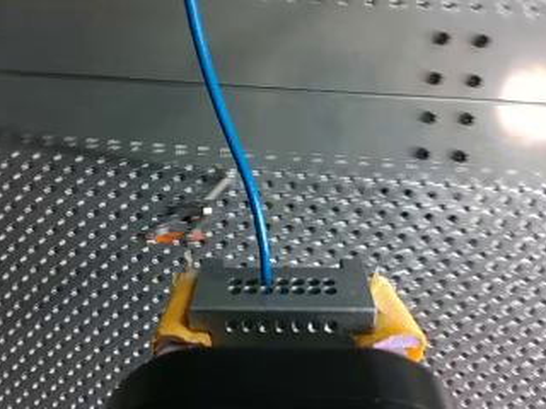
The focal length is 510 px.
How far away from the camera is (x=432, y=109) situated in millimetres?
420

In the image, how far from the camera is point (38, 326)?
513 millimetres

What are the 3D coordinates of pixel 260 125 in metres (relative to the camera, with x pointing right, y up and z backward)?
(-0.011, 0.067, -0.438)

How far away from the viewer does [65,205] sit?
0.475 metres

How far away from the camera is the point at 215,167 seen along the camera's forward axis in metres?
0.452

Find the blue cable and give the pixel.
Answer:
[227, 128]

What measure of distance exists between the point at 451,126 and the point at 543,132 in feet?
0.237

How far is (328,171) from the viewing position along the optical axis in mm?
443

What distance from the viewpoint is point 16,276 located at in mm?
499

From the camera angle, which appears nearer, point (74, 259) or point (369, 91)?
point (369, 91)

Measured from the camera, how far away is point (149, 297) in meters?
0.491

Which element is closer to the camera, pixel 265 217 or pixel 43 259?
pixel 265 217

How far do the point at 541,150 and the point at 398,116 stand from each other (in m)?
0.119

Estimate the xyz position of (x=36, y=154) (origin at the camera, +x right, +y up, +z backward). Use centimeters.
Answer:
(-21.2, 4.5, -46.6)

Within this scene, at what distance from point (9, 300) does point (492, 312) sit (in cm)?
45.9

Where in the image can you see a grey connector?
(282, 299)

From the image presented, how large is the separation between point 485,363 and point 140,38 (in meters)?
0.420

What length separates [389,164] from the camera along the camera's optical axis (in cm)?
43.6
